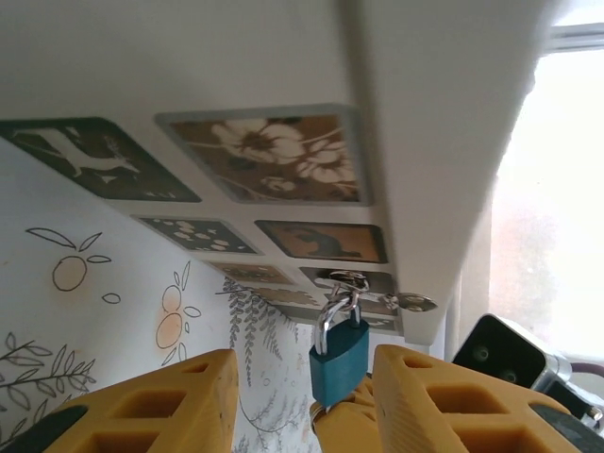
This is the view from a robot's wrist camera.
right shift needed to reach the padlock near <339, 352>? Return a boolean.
True

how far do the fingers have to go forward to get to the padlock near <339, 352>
2.4 centimeters

